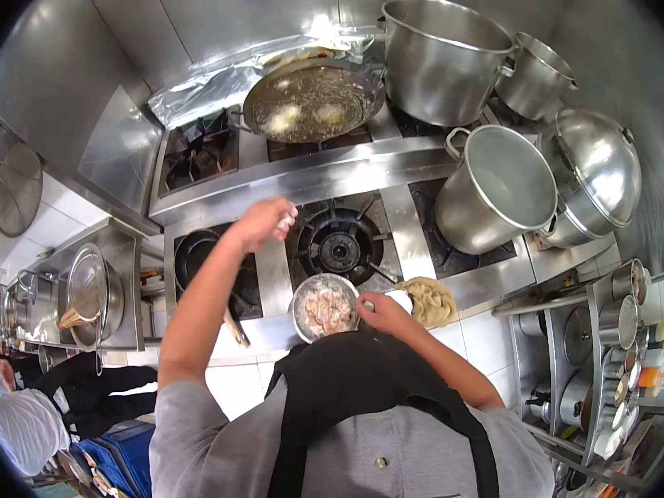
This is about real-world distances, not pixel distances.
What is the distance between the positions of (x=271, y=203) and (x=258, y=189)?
413 mm

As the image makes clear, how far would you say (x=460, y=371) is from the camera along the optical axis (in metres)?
0.36

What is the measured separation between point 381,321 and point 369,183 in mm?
442

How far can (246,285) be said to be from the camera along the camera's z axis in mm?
697

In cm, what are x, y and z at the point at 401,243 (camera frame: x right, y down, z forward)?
(19.6, -1.6, 70.1)

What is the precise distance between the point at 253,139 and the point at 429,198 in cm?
57.2

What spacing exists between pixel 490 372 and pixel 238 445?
5.412ft

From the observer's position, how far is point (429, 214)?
716mm

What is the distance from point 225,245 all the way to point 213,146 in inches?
25.33

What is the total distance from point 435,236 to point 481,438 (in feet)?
2.01

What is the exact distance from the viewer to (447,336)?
1318mm

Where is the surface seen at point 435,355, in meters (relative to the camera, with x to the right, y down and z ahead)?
(0.188, 0.195, 0.409)

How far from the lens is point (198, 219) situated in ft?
2.47

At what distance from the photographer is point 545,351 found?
3.306 feet

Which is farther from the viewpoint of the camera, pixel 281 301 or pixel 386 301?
pixel 281 301

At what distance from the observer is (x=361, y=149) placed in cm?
79.5

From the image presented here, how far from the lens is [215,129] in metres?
0.74

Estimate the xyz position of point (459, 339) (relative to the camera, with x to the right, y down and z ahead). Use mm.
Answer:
(745, 534, 1299)

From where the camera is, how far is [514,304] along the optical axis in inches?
51.44
